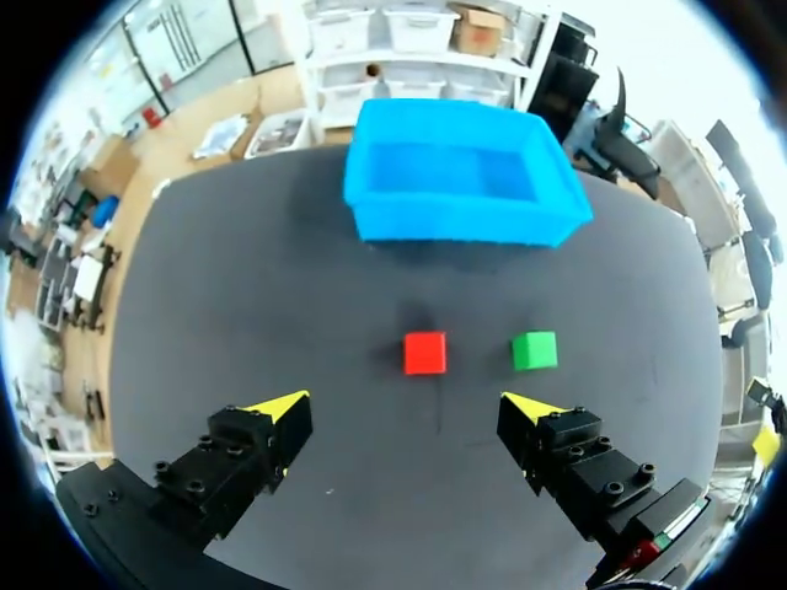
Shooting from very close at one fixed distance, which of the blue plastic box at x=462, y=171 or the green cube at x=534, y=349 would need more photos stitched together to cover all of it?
the blue plastic box
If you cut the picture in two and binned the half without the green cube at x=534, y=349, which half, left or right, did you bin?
left
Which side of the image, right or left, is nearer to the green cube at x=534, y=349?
right
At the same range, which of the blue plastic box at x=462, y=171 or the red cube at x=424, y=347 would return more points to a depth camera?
the blue plastic box
